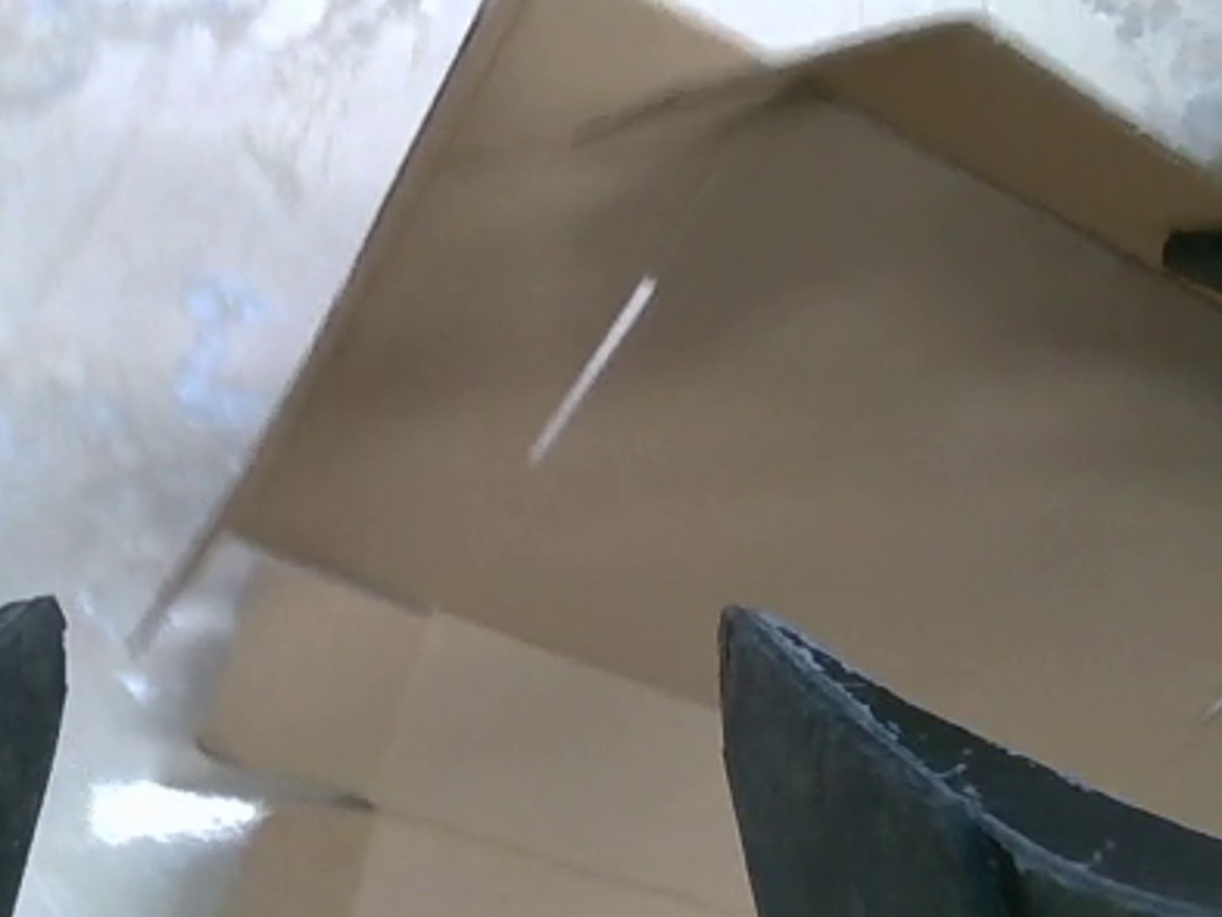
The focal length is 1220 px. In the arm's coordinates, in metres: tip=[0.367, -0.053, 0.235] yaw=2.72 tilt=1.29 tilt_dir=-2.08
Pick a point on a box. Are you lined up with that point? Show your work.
Box: at (706, 325)
Spot straight below the gripper: (166, 836)
Gap right in the image ≈ 0.106 m
Gap up in the image ≈ 0.112 m
Image right, in the arm's axes = (cos(yaw), sin(yaw)) = (cos(2.72), sin(2.72)) = (-0.912, 0.409)
Image up, in the arm's axes = (-sin(yaw), cos(yaw)) = (-0.409, -0.912)
Move = gap right * image right + gap up * image up = 0.106 * (-0.912, 0.409) + 0.112 * (-0.409, -0.912) = (-0.142, -0.059) m
Goal = tip + move = (0.367, -0.053) + (-0.142, -0.059) = (0.225, -0.112) m
Length of the move = sqrt((-0.142)^2 + (-0.059)^2) = 0.154 m
Lined up (within 0.02 m)? 0.154 >= 0.02, so no
